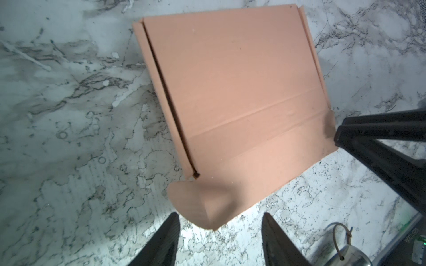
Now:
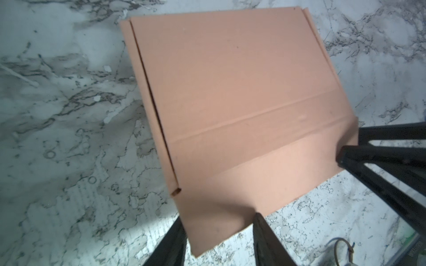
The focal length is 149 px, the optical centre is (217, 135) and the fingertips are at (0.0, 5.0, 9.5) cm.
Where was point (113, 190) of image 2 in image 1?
[121, 170]
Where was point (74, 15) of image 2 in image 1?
[84, 4]
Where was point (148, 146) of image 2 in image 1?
[154, 129]
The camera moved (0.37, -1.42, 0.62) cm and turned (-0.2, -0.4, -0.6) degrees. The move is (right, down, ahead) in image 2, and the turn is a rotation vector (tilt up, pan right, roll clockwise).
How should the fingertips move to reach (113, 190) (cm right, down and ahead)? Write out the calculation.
Same point in image 1: (121, 170)
Lens distortion: small, but non-square pixels can throw off triangulation
Depth ≈ 11.5 cm
Right of the camera ≈ -8.1 cm
Down from the camera ≈ 4.0 cm
Offset = (right, down, depth) − fingertips = (-8.1, 4.0, 11.5) − (0.0, 5.0, 9.5) = (-8.1, -1.0, 2.0) cm
Between the fingers? no
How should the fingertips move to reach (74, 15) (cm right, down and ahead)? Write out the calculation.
Same point in image 1: (84, 4)
Lens distortion: small
Without the rotation = (84, 4) rotated by (0.2, 0.4, 0.6) degrees = (87, 3)
Shift in x = 87 − 74 = 13 px
Pixels from centre = 87 − 217 = -130 px
Depth = (focal length × move right − pixels from centre × move ahead) ÷ shift = (149 × 0.37 − (-130) × 0.62) ÷ 13 = (55.13 − (-80.6)) ÷ 13 = 135.73 ÷ 13 = 10.4 cm
Right of the camera ≈ -10.0 cm
Down from the camera ≈ -7.8 cm
Offset = (right, down, depth) − fingertips = (-10.0, -7.8, 10.4) − (0.0, 5.0, 9.5) = (-10.0, -12.8, 0.9) cm
Between the fingers? no
